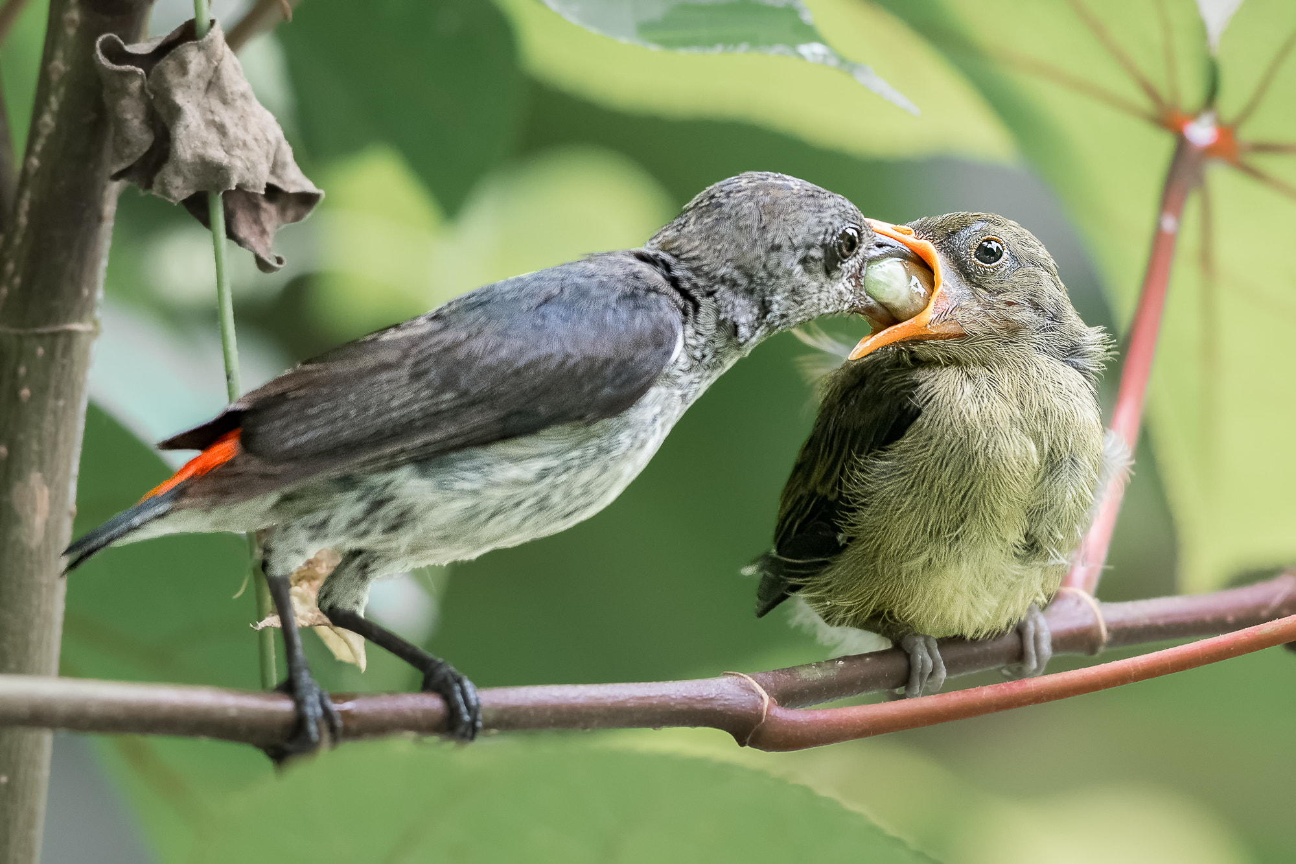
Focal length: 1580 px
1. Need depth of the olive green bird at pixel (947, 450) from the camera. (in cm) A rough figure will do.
Roughly 15 centimeters.
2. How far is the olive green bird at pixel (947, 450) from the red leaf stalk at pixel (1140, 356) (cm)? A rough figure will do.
Roughly 3 centimeters.
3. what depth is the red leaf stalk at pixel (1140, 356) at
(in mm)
Roughly 164 millimeters.
